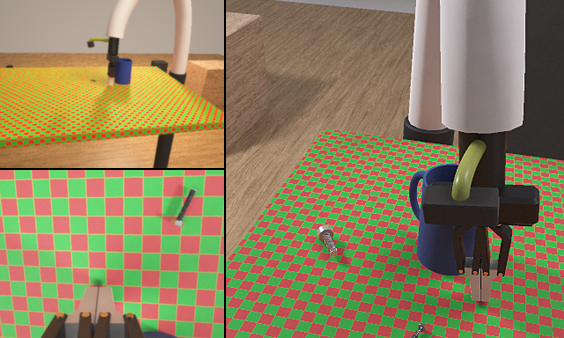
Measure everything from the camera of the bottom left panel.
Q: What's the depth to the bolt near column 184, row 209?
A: Approximately 5.8 inches.
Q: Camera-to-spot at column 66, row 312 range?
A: It's 7.4 inches away.
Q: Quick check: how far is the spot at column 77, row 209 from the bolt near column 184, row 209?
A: Around 3.0 inches.
